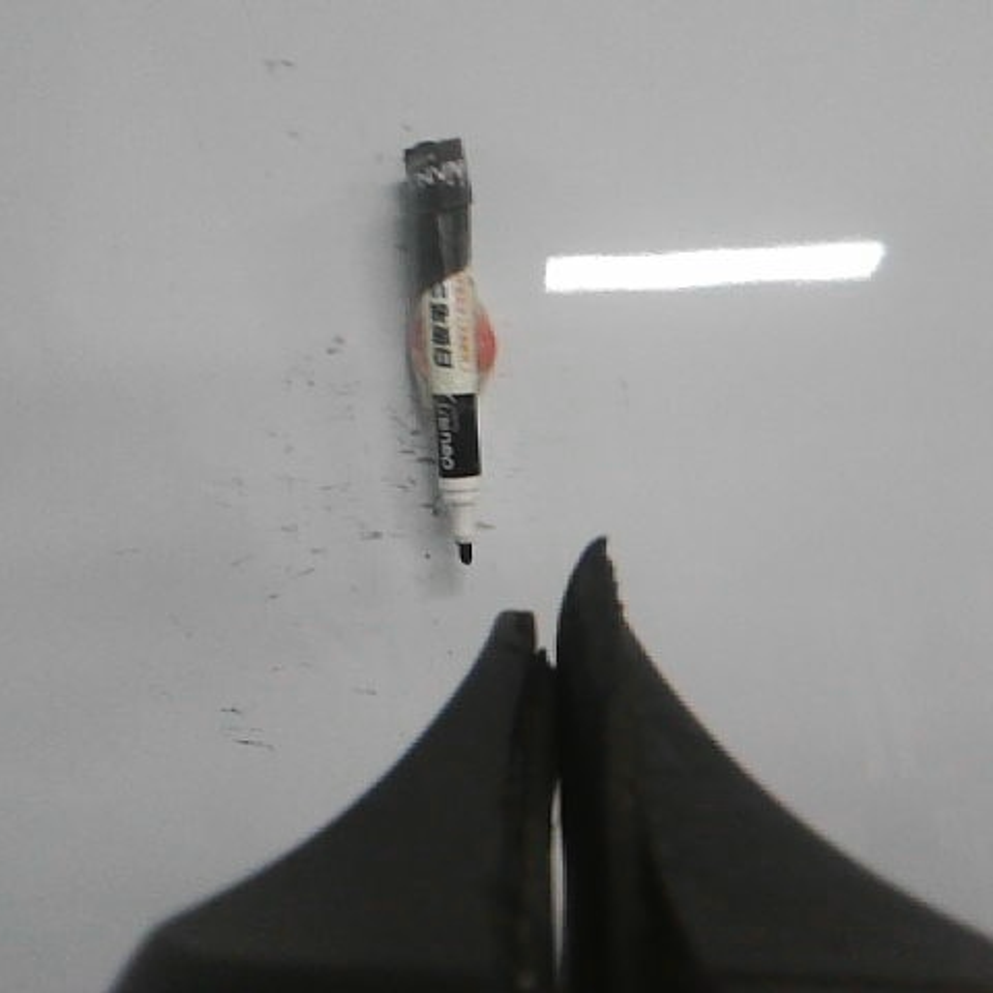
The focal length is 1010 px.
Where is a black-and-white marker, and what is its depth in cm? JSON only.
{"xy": [452, 344], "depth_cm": 32.9}
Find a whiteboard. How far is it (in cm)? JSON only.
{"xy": [934, 538], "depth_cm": 37.7}
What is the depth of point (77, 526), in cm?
35.2
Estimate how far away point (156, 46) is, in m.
0.33
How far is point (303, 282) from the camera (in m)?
0.35
